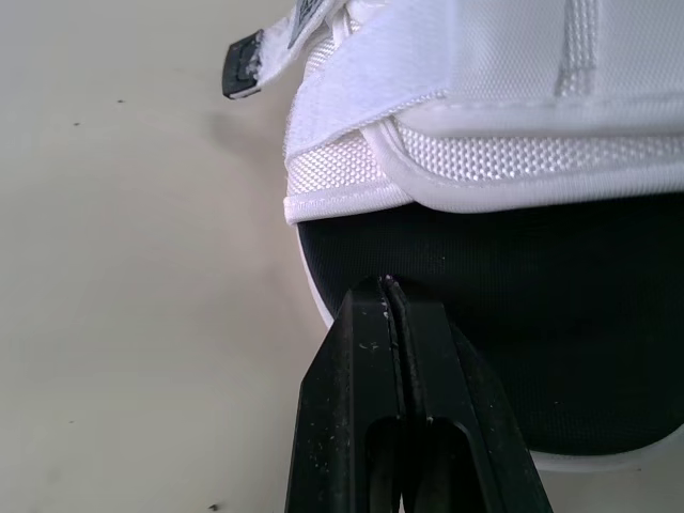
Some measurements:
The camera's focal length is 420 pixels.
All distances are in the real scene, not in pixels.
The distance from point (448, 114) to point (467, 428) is 5.3 centimeters.
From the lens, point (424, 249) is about 10.1 centimeters away.
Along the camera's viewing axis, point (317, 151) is 10.2 centimeters out.
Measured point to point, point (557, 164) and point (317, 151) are 5.4 centimeters apart.
